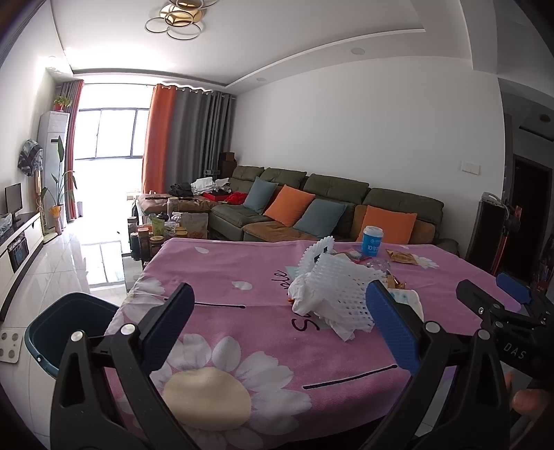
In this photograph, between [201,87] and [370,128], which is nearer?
[370,128]

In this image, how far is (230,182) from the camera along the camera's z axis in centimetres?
326.0

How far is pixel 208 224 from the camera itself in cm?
256.1

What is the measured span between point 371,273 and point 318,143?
236.7cm

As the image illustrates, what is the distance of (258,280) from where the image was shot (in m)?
0.37

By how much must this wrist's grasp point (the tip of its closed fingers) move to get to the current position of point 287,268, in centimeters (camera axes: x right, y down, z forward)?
(1.7, 5.5, 29.1)

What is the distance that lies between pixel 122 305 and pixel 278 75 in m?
3.42

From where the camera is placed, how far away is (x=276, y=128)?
9.617 ft

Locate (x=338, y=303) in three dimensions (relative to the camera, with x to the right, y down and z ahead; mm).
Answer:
(73, 100, 245)

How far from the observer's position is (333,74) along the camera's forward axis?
211.8 centimetres

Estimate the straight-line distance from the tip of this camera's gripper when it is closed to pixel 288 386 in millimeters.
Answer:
125

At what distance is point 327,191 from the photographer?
80.29 inches

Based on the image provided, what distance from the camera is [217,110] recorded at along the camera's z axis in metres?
3.54

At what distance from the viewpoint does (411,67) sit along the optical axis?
1384 mm

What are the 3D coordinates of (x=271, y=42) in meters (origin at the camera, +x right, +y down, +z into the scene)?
(-0.090, -2.118, 1.810)

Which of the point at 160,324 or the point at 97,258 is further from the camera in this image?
the point at 97,258

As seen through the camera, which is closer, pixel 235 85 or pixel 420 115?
pixel 420 115

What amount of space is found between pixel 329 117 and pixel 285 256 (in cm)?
228.0

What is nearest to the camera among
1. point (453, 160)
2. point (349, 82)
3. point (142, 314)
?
point (142, 314)

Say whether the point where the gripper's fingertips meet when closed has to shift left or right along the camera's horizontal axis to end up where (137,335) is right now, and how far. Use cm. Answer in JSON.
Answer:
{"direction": "left", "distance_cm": 5.3}

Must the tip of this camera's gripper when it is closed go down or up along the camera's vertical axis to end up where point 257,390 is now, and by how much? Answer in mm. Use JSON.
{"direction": "down", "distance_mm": 120}

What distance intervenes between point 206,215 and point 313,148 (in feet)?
5.58

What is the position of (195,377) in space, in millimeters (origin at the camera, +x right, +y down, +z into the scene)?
(-81, 148, 153)

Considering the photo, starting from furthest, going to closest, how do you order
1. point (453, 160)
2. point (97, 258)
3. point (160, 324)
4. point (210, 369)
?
point (97, 258) > point (453, 160) > point (210, 369) > point (160, 324)

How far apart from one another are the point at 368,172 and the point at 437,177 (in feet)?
2.30

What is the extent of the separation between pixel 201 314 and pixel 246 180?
112.98 inches

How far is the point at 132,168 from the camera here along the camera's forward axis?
11.347 ft
